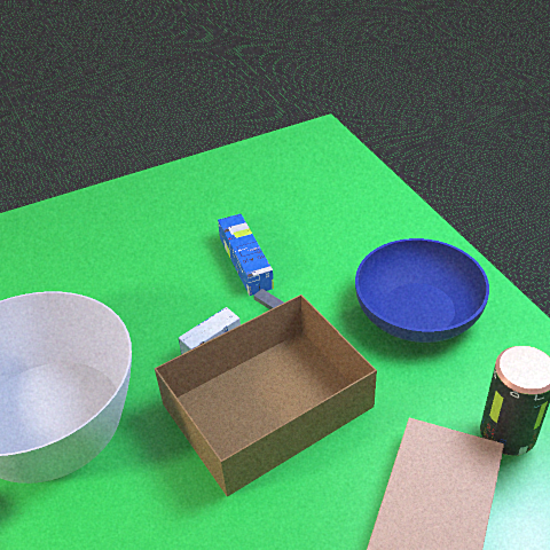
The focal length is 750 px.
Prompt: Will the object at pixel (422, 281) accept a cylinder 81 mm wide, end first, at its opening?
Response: Yes.

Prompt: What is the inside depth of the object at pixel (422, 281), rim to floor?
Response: 50 mm.

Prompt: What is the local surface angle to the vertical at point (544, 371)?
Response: 90°.

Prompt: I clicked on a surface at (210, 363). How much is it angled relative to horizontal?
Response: 90°.

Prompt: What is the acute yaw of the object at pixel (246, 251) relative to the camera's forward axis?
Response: 18°.

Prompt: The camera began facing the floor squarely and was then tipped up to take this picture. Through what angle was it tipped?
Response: 47°.

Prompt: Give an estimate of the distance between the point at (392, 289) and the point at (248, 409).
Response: 277 mm.

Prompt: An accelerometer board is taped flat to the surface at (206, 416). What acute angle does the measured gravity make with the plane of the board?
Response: 90°.

